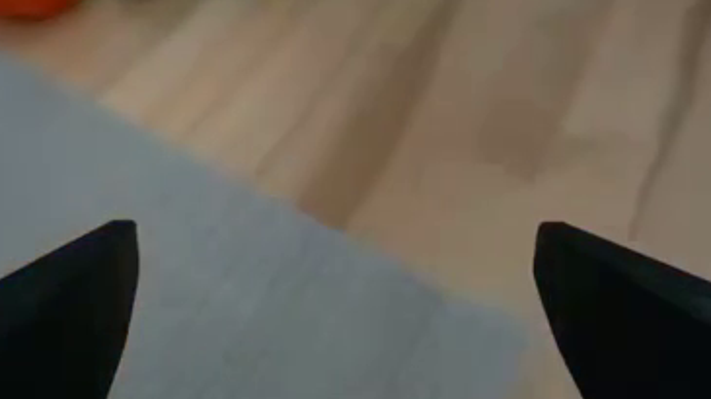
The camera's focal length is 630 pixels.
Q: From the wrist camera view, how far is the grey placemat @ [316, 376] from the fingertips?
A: 15.5 cm
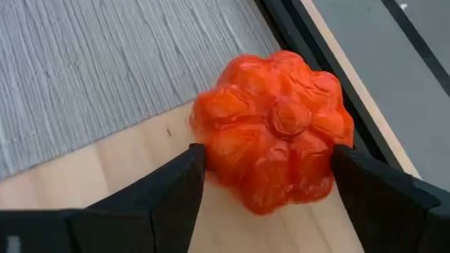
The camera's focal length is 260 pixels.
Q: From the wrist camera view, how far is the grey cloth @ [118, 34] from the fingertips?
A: 13.1 cm
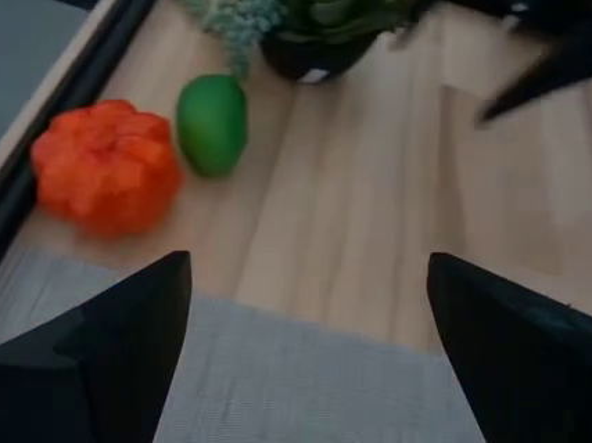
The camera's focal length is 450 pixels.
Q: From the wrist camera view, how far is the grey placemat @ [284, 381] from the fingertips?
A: 15.3 cm
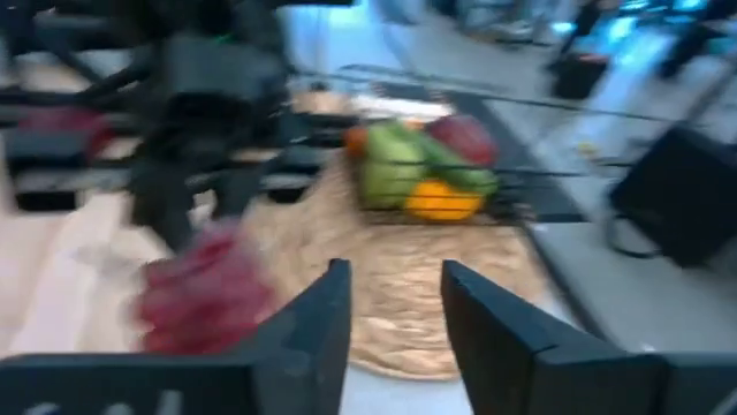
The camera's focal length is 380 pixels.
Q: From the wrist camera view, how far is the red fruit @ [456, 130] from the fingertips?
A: 40.7 cm
